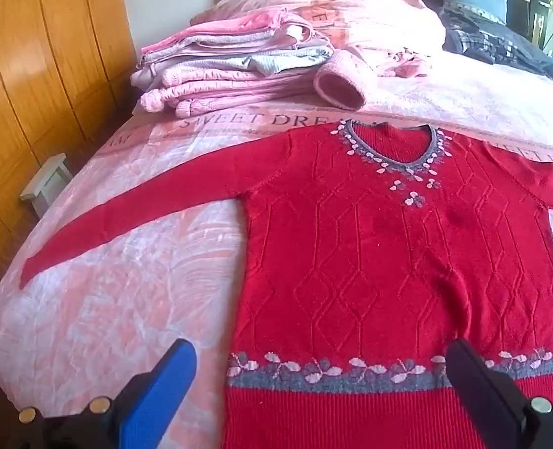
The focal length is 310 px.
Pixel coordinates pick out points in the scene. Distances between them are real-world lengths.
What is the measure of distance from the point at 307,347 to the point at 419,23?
1098 mm

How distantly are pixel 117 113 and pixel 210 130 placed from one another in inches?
65.06

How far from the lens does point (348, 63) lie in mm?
593

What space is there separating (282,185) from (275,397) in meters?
0.285

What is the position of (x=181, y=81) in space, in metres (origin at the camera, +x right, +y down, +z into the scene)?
(-0.215, -0.315, 0.592)

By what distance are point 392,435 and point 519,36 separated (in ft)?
5.876

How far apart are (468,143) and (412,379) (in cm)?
44.8

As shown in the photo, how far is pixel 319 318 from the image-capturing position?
280 mm

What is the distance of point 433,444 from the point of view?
0.176 m

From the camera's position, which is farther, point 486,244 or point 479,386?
point 486,244

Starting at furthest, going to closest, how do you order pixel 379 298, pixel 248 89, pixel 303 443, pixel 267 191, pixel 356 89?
pixel 248 89 > pixel 356 89 > pixel 267 191 > pixel 379 298 > pixel 303 443

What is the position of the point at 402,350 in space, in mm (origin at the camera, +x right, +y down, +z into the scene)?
(115, 116, 245)

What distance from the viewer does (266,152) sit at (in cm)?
49.8

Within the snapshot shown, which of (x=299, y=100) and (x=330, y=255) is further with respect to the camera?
(x=299, y=100)

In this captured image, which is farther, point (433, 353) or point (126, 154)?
point (126, 154)

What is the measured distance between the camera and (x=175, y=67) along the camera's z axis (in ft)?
1.939

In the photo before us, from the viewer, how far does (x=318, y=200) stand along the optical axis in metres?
0.397

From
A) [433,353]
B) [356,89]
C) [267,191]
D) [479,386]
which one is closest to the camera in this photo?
[479,386]

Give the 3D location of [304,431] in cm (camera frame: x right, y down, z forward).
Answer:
(1.7, 16.8, 20.6)

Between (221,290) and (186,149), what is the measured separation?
1.088 feet

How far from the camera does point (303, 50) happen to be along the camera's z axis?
0.611 meters

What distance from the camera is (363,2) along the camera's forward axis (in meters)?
0.768

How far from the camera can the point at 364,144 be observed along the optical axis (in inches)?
19.18
